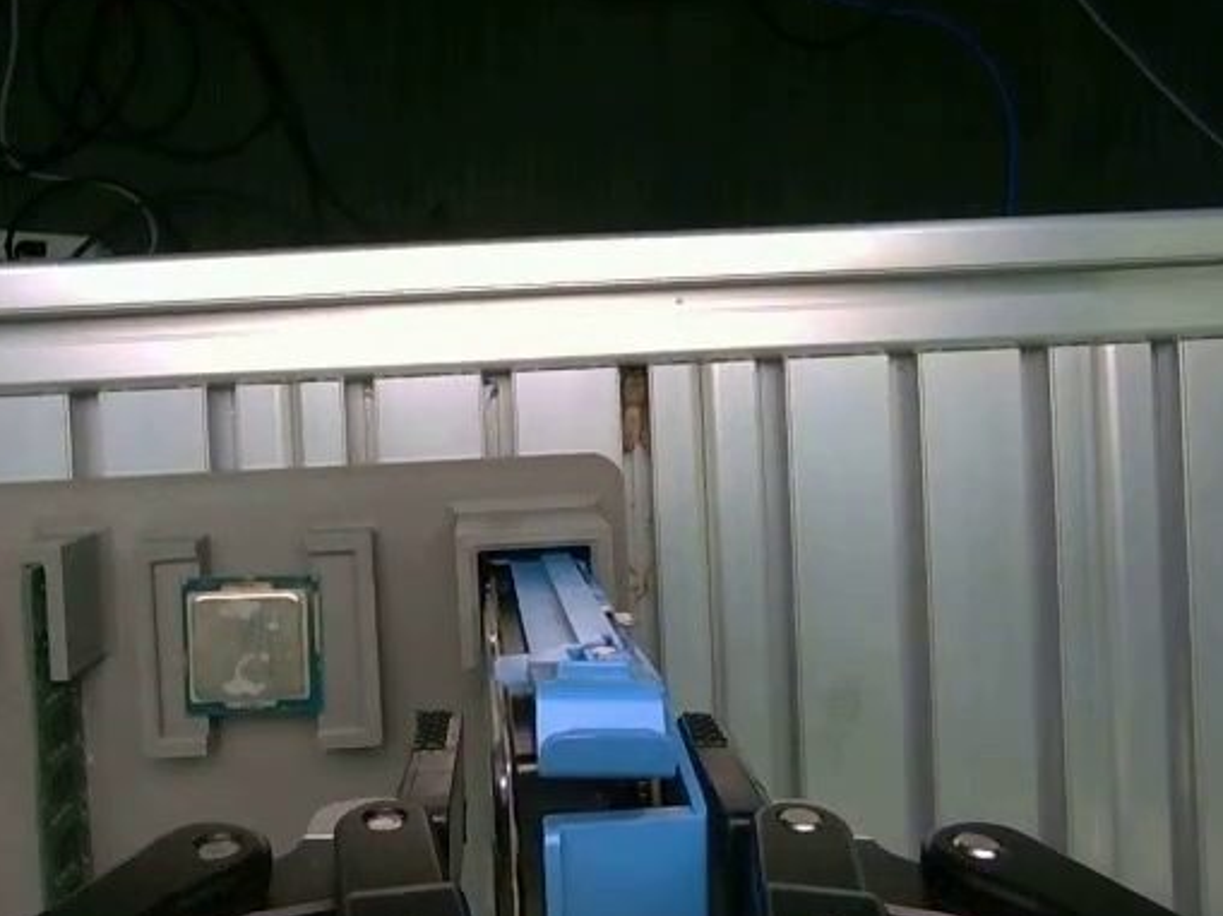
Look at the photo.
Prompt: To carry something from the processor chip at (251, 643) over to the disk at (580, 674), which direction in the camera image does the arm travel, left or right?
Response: right

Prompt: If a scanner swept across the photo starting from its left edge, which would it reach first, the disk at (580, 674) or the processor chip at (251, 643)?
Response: the processor chip

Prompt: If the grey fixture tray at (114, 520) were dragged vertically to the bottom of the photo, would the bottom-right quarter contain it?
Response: no

